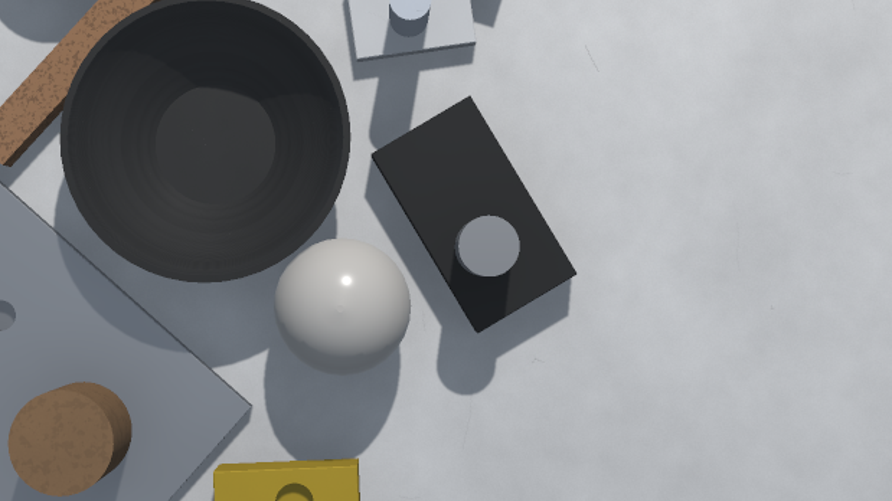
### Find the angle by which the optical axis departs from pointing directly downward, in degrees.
2

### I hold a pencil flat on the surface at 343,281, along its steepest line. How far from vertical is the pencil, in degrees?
67

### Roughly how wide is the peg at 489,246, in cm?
2.9

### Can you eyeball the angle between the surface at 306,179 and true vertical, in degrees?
43

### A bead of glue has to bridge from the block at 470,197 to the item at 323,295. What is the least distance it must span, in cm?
1.8

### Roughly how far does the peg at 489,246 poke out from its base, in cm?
3.8

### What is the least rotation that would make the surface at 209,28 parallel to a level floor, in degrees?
50

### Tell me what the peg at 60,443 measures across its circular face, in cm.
4.9

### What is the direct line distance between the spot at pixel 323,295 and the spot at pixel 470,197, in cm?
9.6

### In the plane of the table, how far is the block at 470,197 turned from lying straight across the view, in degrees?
59

